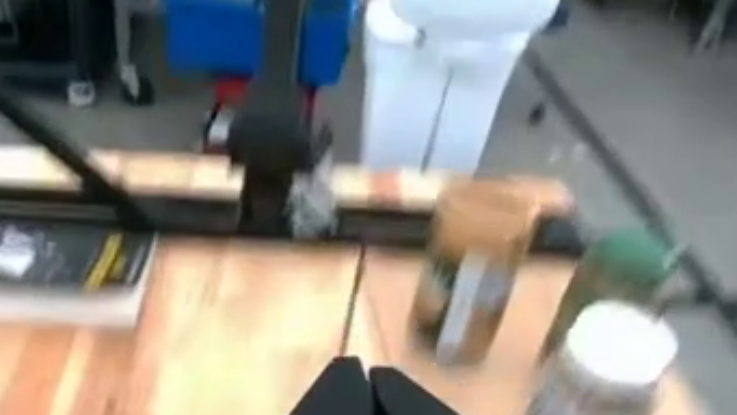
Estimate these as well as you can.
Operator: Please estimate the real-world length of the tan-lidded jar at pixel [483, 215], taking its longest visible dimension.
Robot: About 11.6 cm.
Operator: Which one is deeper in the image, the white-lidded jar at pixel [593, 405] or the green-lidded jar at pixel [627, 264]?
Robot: The green-lidded jar.
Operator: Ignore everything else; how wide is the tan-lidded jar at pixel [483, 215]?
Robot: About 5.1 cm.
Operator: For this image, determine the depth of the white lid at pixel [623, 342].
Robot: About 32.3 cm.
